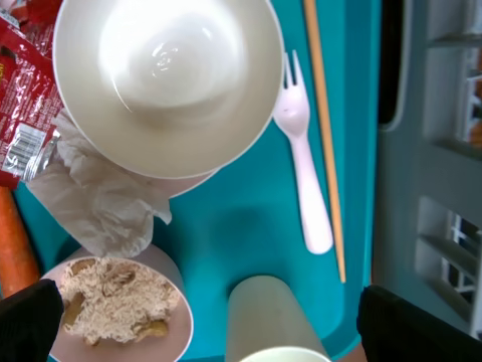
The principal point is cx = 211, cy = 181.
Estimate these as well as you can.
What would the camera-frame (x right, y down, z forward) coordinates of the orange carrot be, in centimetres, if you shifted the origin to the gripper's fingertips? [-14.5, 2.9, 14.8]
